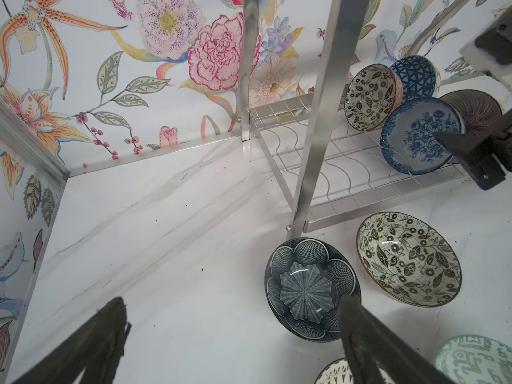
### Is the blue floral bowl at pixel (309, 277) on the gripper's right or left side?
Right.

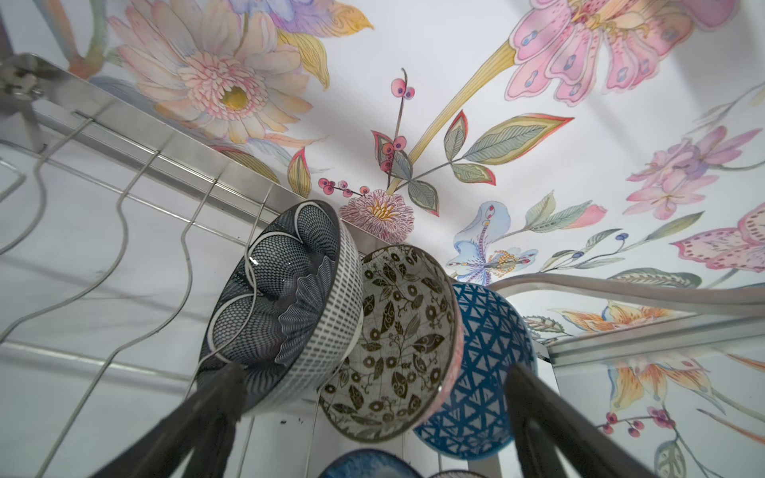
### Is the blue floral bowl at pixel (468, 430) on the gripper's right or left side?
Right.

